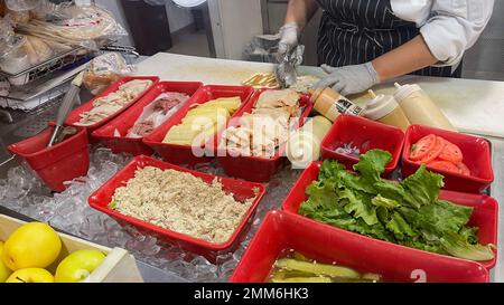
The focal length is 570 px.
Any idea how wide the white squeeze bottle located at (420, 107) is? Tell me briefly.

Best guess: 56 mm.

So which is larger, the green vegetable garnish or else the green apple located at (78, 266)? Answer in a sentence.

The green vegetable garnish is larger.

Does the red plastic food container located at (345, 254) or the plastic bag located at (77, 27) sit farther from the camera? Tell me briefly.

Probably the plastic bag.

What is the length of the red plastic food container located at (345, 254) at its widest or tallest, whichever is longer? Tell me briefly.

Around 335 mm long.

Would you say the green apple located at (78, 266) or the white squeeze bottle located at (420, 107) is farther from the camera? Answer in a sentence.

The more distant is the white squeeze bottle.

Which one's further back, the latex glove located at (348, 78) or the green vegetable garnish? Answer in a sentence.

It's the latex glove.

